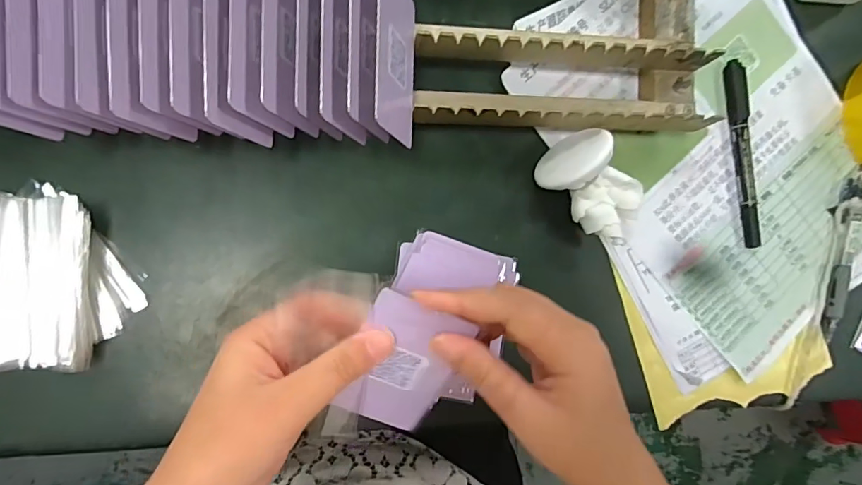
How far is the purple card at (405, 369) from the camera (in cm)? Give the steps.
Endpoints: (400, 293), (343, 424)
Actual size ≈ 7.6 cm
Apparent size = √((400 − 343)² + (424 − 293)²) = 143 px
Focal length ≈ 480 px
Depth = focal length × actual size ÷ apparent size = 480 × 7.6 ÷ 143 = 25.5 cm
